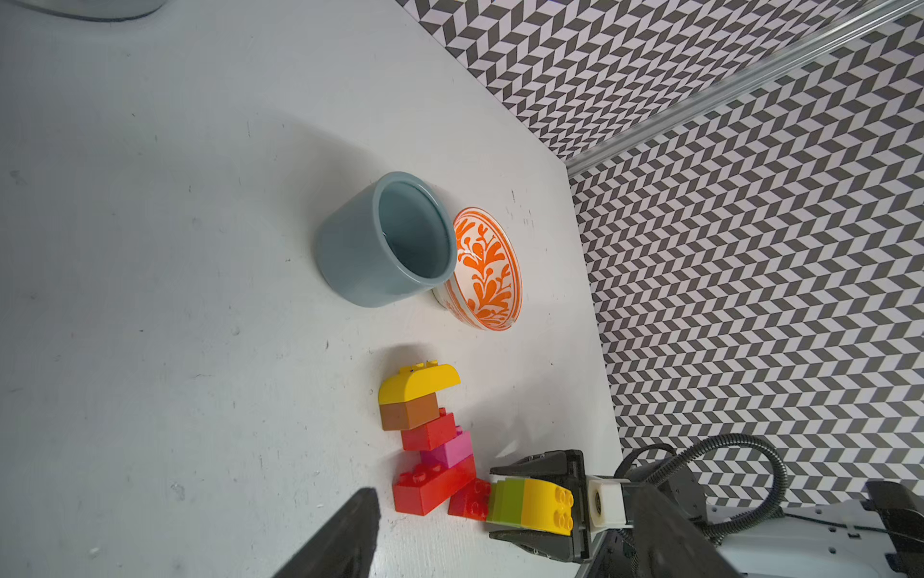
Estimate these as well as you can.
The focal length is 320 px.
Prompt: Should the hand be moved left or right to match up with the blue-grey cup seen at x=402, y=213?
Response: Left.

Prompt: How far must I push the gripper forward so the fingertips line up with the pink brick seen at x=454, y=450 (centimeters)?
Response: Roughly 13.4 centimeters.

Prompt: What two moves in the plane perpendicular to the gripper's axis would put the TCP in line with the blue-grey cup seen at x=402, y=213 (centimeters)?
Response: Left: 6.7 centimeters, then up: 3.8 centimeters.

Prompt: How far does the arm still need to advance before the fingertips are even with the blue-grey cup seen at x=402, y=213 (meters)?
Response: Roughly 0.192 meters.

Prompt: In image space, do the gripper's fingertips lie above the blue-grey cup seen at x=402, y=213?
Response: No.

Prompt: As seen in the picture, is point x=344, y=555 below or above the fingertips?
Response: Below.

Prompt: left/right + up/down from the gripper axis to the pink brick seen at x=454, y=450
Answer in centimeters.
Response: Left: 3.1 centimeters, then down: 13.6 centimeters.

